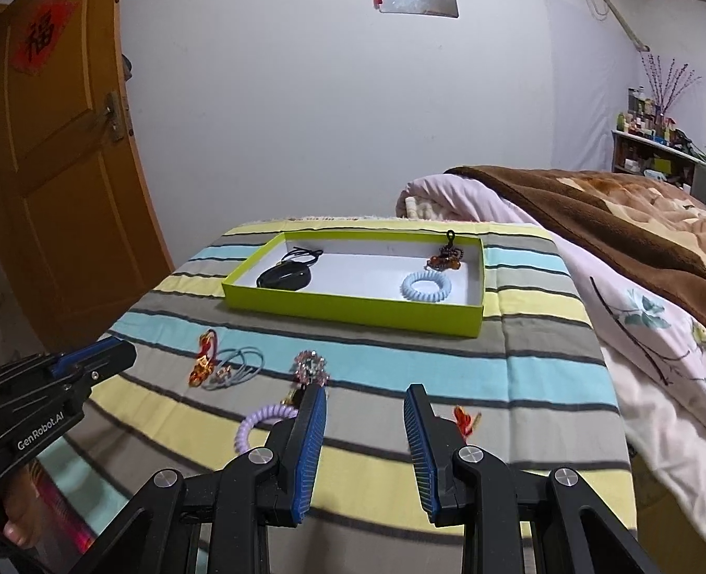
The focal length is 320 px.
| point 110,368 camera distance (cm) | 15.0 |
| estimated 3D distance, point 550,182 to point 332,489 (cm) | 78.1 |
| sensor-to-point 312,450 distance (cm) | 8.9 |
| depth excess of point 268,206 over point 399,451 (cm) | 117.6 |
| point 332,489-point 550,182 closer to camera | point 332,489 |
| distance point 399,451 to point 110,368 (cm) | 19.3 |
